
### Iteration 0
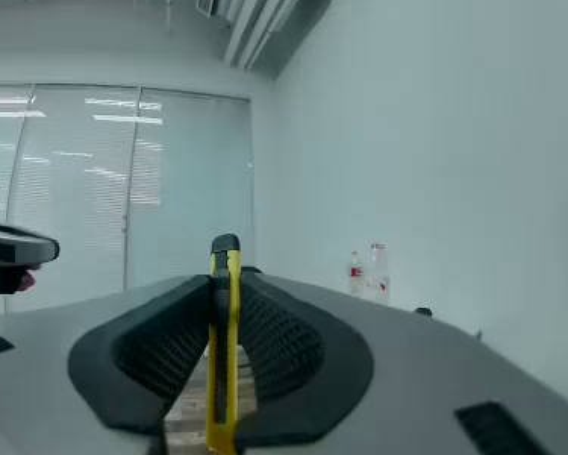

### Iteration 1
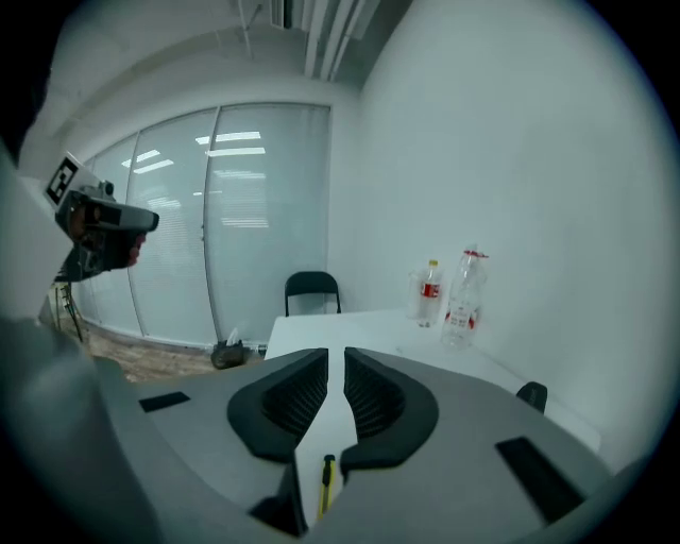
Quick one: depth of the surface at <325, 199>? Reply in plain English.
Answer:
Its depth is about 1.39 metres.
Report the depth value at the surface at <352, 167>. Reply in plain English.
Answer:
The camera is 1.37 metres from the surface at <352, 167>.
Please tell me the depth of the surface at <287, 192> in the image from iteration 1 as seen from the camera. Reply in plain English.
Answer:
It's roughly 1.31 metres from the lens.
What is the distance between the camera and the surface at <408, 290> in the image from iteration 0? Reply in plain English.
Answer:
That's 1.07 metres.
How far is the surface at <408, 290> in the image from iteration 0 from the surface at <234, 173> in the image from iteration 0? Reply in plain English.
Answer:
It comes to 1.64 metres.
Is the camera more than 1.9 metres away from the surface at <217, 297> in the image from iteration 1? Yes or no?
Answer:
No
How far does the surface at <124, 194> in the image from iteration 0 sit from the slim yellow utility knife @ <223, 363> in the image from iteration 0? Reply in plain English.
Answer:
They're about 2.02 metres apart.
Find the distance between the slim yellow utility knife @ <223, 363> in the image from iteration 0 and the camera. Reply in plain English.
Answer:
I'd estimate 0.11 metres.
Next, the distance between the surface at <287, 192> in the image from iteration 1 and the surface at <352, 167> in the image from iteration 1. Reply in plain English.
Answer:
Just about 0.64 metres.
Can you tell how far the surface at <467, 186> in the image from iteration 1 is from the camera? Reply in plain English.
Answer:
Around 0.40 metres.
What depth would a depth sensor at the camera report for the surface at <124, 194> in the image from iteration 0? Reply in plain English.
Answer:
I'd say 1.63 metres.
